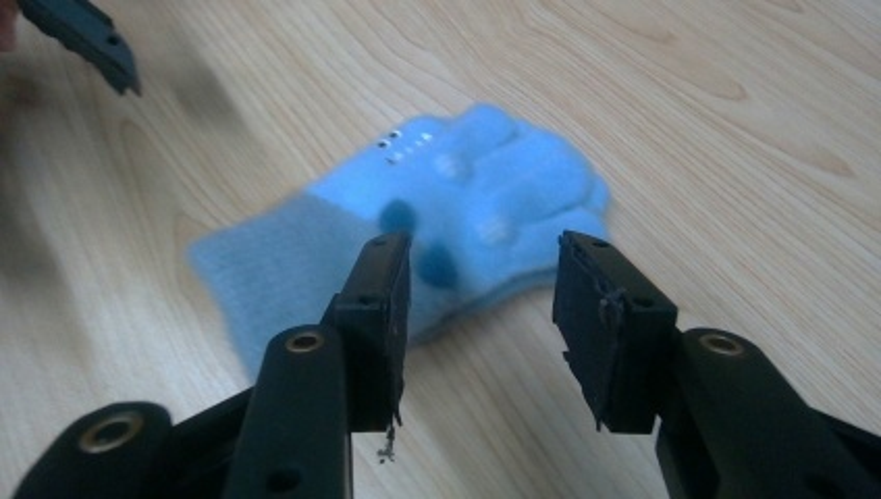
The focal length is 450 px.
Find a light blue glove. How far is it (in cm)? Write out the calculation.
Location: (472, 181)
Edges: (359, 152), (448, 317)
Span in pixels = sqrt((448 - 359)**2 + (317 - 152)**2) = 187 px
Real span ~ 7.0 cm
Depth = focal length * real span / span in pixels = 450 * 7.0 / 187 = 16.8 cm
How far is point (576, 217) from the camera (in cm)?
16.5
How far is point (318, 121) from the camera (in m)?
0.20
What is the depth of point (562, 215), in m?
0.17
